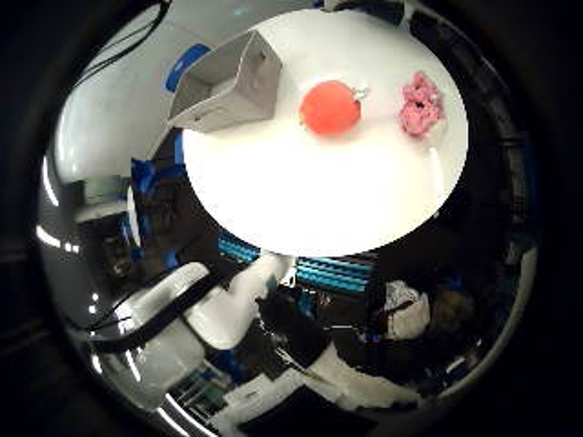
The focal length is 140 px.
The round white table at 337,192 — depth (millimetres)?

306

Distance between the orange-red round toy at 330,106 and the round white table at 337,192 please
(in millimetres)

182

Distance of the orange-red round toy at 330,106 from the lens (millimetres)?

196

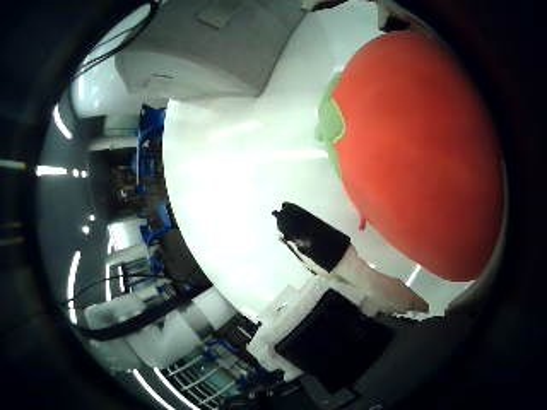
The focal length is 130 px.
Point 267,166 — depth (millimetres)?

137

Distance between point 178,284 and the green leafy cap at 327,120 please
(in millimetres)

4011

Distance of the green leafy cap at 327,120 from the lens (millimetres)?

46

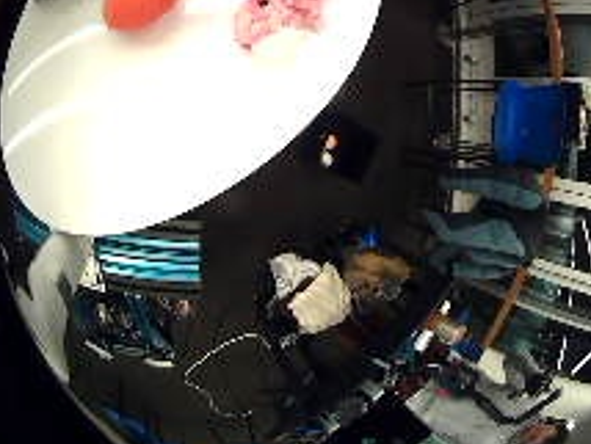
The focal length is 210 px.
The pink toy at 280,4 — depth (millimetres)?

172

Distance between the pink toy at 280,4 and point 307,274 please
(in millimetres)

1078

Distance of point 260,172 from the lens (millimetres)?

1043

